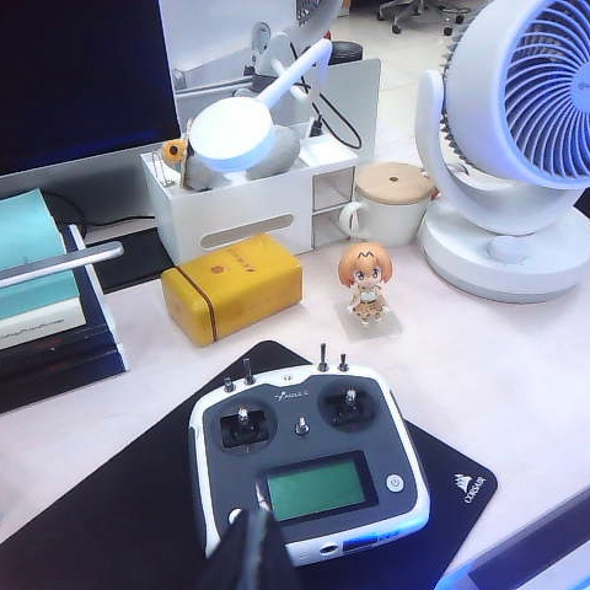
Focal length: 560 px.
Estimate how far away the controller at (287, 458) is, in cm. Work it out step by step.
True span ≈ 17.2 cm
Endpoints: (191, 477), (409, 436)
Apparent span = sqrt((409 - 191)^2 + (477 - 436)^2) = 222 px
Depth = focal length * true span / apparent span = 560 * 17.2 / 222 = 43.4 cm
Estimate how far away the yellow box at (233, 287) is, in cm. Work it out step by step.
True span ≈ 15.3 cm
Endpoints: (170, 314), (298, 261)
Apparent span = sqrt((298 - 170)^2 + (314 - 261)^2) = 139 px
Depth = focal length * true span / apparent span = 560 * 15.3 / 139 = 61.6 cm
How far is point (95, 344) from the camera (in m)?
0.55
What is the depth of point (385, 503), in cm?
41.1
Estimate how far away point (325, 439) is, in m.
0.44
